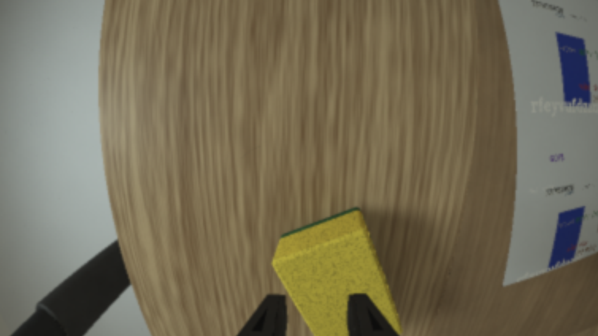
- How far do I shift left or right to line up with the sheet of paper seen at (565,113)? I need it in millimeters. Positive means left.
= -212
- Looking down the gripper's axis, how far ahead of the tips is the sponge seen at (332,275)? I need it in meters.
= 0.061
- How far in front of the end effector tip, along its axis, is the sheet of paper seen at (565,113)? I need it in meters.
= 0.094
